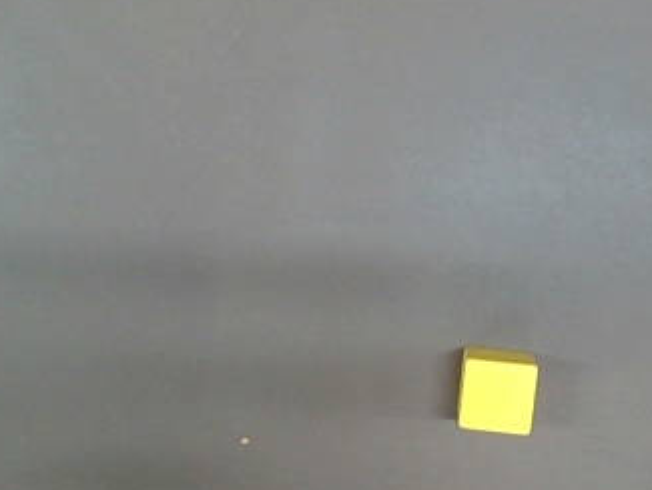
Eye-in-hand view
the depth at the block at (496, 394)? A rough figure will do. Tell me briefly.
Estimated at 52 cm.

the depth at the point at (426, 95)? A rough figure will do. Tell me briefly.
Estimated at 56 cm.

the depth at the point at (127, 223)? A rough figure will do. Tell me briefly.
Estimated at 60 cm.

